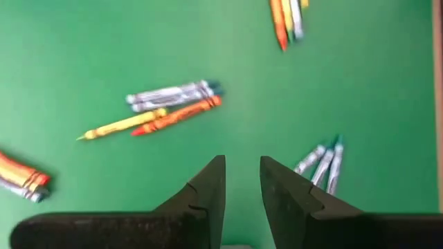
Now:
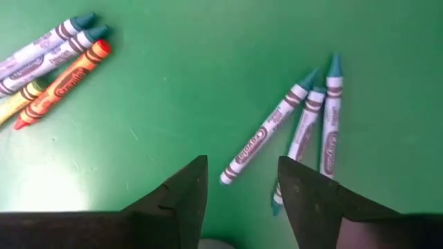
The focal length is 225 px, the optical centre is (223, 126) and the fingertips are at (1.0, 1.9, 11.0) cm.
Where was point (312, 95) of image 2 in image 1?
[327, 154]
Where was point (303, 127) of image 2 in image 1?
[320, 171]
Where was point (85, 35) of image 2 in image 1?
[210, 90]
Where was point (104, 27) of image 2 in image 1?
[222, 89]
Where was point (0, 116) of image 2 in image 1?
[132, 123]
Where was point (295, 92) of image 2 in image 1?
[318, 149]
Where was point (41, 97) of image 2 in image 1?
[164, 118]
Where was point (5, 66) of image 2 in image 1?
[152, 95]
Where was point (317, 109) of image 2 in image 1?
[328, 163]
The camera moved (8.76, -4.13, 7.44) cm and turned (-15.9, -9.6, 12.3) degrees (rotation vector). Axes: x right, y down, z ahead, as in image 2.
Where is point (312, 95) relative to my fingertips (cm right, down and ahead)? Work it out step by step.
In image 1: (327, 154)
Lens distortion: small
Corrected for the turn = (327, 154) rotated by (15.9, 9.6, -12.3) degrees = (377, 61)
Parallax in x = 377 − 312 = 65 px
Pixels from centre = 377 − 223 = 154 px
Depth = (focal length × move right − pixels from centre × move ahead) / parallax = (225 × 8.76 − 154 × 7.44) / 65 = (1971 − 1145.76) / 65 = 825.24 / 65 = 12.7 cm
Right of the camera = (x − centre x) × depth / focal length = (312 − 223) × 12.7 / 225 = 5.0 cm
Down from the camera = (y − centre y) × depth / focal length = (95 − 126) × 12.7 / 225 = -1.7 cm
From the fingertips = (right, down, depth) − fingertips = (5.0, -1.7, 12.7) − (1.0, 1.9, 11.0) = (4.0, -3.6, 1.7) cm
Between the fingers? no
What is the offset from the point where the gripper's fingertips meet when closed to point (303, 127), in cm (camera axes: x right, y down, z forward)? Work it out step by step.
In image 1: (320, 171)
Lens distortion: small
Corrected for the turn = (320, 171) rotated by (15.9, 9.6, -12.3) degrees = (369, 82)
Parallax in x = 369 − 303 = 66 px
Pixels from centre = 369 − 223 = 146 px
Depth = (focal length × move right − pixels from centre × move ahead) / parallax = (225 × 8.76 − 146 × 7.44) / 66 = (1971 − 1086.24) / 66 = 884.76 / 66 = 13.4 cm
Right of the camera = (x − centre x) × depth / focal length = (303 − 223) × 13.4 / 225 = 4.8 cm
Down from the camera = (y − centre y) × depth / focal length = (127 − 126) × 13.4 / 225 = 0.1 cm
From the fingertips = (right, down, depth) − fingertips = (4.8, 0.1, 13.4) − (1.0, 1.9, 11.0) = (3.8, -1.8, 2.4) cm
Between the fingers? no
